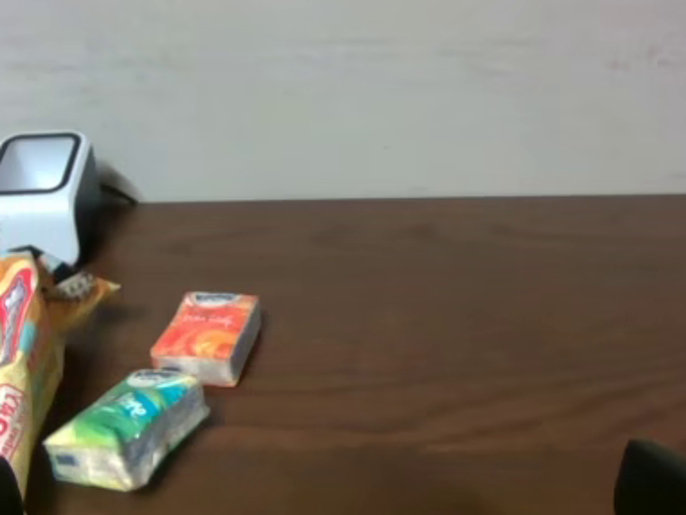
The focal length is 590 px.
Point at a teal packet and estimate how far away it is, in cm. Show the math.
Pixel: (108, 447)
Opposite edges: (68, 481), (198, 382)
Size in the image = √((198 - 68)² + (481 - 382)²) = 163 px
Actual size ≈ 8.2 cm
Depth = focal length × actual size / size in the image = 590 × 8.2 / 163 = 29.7 cm
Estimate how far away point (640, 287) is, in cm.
45.8
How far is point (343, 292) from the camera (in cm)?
46.2
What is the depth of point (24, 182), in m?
0.499
